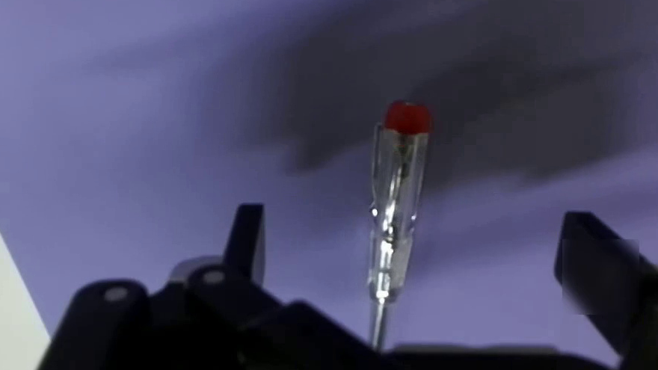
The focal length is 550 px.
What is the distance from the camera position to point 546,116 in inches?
7.82

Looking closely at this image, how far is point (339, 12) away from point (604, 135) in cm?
10.6

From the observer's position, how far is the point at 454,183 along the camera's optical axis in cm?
20.5

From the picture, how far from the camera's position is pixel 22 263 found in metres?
0.211

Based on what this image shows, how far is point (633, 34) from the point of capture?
0.625ft

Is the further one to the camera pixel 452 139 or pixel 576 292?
pixel 452 139

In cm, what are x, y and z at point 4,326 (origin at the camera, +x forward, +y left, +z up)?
(21.9, 13.0, -5.7)

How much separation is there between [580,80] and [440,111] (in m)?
0.050

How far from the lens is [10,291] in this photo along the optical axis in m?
0.214

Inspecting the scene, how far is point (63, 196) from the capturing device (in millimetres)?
203

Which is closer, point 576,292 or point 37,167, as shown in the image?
point 576,292

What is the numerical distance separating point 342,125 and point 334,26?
0.115ft

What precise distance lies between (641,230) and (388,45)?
0.395 ft

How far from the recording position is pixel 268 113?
195 mm

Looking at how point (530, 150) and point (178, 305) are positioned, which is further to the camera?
point (530, 150)

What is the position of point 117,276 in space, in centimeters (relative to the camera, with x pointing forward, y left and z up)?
(21.3, 8.3, -3.6)

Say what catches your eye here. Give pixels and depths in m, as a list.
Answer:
- screwdriver [395,216]: 0.191 m

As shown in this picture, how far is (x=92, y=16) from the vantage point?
18.3 centimetres
